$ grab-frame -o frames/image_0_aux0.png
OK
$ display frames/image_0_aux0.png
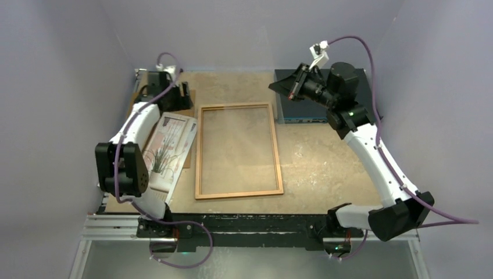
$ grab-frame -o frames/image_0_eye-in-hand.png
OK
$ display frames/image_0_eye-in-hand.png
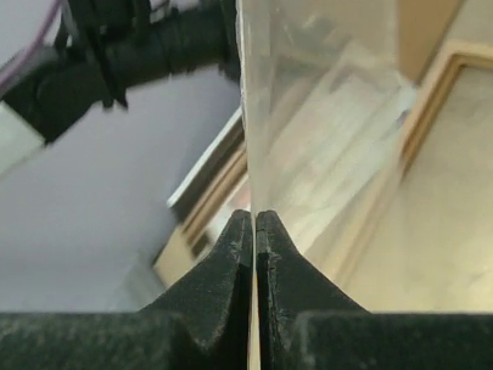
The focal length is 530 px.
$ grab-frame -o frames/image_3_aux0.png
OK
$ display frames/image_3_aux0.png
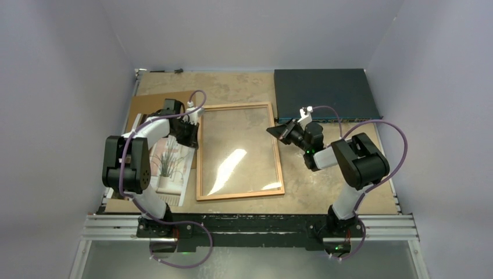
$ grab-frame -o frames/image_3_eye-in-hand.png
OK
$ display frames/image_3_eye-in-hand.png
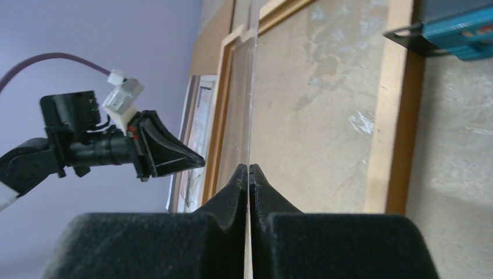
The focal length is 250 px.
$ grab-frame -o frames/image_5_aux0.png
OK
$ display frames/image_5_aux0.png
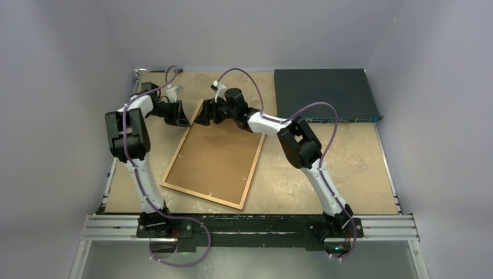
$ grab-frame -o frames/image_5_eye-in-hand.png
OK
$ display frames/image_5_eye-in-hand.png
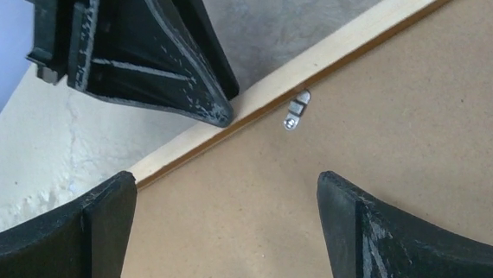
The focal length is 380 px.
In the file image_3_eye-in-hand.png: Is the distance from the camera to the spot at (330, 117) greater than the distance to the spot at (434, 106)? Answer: Yes.
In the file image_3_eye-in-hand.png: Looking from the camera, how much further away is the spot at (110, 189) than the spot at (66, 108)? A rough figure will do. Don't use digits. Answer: Thirty-five centimetres.
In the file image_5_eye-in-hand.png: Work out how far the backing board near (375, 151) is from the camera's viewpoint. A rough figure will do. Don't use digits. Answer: Seventeen centimetres.
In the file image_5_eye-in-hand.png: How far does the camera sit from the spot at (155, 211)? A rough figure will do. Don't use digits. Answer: Twenty-five centimetres.
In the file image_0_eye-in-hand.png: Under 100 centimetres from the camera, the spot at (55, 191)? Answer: Yes.
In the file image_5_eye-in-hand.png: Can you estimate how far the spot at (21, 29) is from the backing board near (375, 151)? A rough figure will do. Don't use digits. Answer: Forty-six centimetres.
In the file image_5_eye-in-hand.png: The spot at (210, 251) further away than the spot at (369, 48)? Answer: Yes.
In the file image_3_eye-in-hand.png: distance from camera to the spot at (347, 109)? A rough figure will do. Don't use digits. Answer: Twenty centimetres.
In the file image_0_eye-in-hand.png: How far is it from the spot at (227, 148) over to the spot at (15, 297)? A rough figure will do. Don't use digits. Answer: Forty-one centimetres.
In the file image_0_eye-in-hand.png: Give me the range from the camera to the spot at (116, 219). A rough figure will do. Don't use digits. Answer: Eighty-seven centimetres.
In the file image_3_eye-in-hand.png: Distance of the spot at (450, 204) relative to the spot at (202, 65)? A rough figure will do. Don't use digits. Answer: Fifty-seven centimetres.
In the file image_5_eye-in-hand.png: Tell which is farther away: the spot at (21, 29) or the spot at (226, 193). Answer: The spot at (21, 29).
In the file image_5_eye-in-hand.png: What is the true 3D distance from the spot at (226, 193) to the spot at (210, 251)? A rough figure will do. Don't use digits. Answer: Four centimetres.
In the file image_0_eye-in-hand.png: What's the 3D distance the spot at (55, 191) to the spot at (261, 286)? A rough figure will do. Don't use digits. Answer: Seventy-six centimetres.
